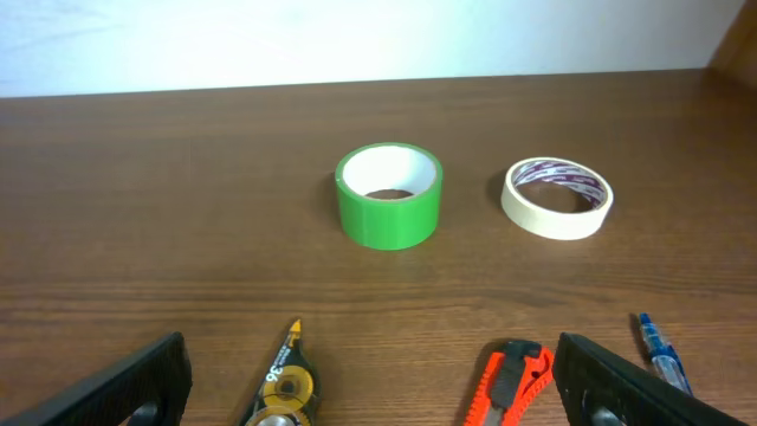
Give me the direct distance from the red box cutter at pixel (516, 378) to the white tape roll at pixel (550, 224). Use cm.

14.3

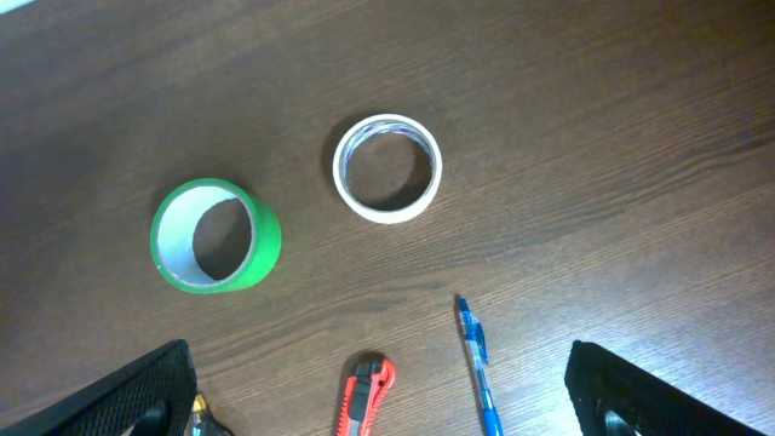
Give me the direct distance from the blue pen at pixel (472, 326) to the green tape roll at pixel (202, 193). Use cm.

24.7

